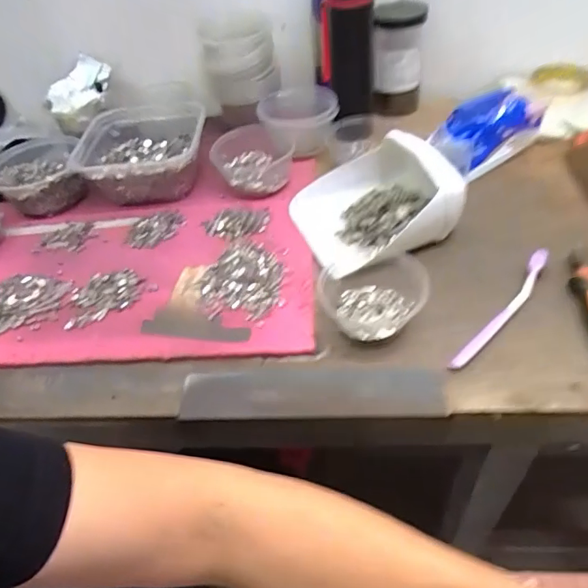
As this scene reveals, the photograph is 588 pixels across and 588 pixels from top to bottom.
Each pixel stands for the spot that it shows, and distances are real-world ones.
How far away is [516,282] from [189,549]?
0.415 meters

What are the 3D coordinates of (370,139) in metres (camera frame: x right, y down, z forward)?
(0.114, -0.230, 0.721)

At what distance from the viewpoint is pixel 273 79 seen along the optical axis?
2.300 feet

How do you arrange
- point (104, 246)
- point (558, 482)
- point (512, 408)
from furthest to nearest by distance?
point (558, 482) → point (104, 246) → point (512, 408)

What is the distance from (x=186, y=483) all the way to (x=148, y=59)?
0.736 m

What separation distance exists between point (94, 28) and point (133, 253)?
0.461 metres

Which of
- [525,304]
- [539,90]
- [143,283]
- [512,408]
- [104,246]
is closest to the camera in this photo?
[512,408]

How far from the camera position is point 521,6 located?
2.732 feet

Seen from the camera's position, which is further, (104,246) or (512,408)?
(104,246)

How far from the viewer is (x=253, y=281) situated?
0.542m

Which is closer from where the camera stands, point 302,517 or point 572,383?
point 302,517

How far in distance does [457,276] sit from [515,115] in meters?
0.257

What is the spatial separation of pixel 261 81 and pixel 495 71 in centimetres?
51.7

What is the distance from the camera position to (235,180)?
0.645 m

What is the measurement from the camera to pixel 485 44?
0.886 metres

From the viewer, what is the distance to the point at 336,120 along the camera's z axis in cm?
70.1

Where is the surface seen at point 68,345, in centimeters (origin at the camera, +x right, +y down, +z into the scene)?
(-24.5, 5.6, 52.6)

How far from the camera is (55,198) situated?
670mm

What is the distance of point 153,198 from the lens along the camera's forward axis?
0.680 meters

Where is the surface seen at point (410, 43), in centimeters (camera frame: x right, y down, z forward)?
(17.9, -38.6, 74.4)

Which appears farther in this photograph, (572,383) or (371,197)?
(371,197)

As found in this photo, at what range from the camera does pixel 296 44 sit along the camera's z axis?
2.513ft

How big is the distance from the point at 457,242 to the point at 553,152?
0.773ft
